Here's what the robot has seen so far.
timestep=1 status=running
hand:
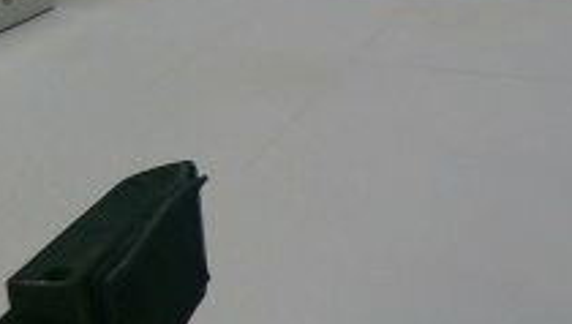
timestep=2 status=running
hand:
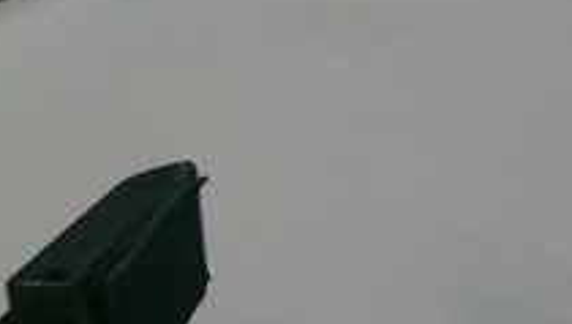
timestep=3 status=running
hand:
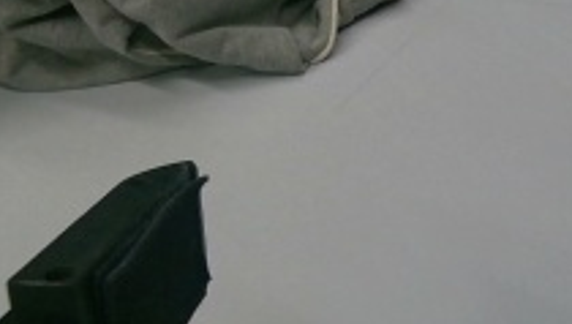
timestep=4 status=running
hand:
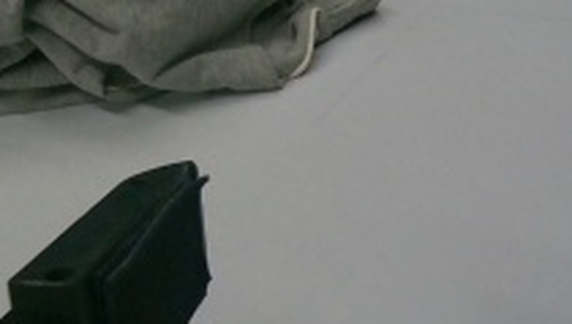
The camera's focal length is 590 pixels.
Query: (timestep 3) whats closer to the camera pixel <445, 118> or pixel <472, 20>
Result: Pixel <445, 118>
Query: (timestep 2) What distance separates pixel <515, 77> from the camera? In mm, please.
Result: Approx. 282 mm
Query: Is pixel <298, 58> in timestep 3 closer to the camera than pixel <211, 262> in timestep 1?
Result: Nope
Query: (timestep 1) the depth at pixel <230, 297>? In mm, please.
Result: Approx. 233 mm
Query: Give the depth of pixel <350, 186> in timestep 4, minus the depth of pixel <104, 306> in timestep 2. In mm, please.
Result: 178 mm
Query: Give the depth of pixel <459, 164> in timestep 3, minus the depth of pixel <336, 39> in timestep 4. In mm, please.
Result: -121 mm
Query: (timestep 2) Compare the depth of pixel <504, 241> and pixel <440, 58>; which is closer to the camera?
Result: Pixel <504, 241>
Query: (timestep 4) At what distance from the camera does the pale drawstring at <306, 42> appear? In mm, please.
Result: Approx. 327 mm
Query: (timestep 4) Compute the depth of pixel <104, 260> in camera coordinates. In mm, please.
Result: Approx. 71 mm
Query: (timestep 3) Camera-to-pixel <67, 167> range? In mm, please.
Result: Approx. 297 mm
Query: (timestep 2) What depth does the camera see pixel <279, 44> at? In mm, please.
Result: Approx. 357 mm
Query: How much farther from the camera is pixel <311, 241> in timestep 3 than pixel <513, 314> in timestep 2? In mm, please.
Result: 43 mm
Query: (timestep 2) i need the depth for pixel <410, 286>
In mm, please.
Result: Approx. 195 mm
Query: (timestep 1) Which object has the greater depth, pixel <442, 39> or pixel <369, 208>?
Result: Pixel <442, 39>
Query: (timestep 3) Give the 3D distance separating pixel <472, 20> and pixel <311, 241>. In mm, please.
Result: Approx. 178 mm
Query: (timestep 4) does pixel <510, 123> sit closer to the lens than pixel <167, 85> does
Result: Yep
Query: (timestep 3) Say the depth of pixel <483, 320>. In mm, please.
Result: Approx. 174 mm
